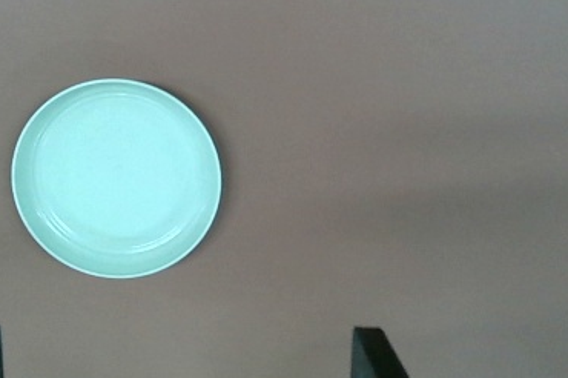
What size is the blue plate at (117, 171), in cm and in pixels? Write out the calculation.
Actual span ≈ 19.8 cm
Edge pixels: (13, 178), (220, 178)
Apparent span = 220 - 13 = 207 px
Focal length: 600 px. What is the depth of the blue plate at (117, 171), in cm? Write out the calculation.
Distance from the camera = focal length × actual span / apparent span = 600 × 19.8 / 207 = 57.4 cm
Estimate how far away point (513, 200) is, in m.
0.595
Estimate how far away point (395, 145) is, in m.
0.583
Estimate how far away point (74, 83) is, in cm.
57.0
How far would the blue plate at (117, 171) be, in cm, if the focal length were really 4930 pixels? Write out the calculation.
Distance from the camera = focal length × actual span / apparent span = 4930 × 19.8 / 207 = 471.6 cm
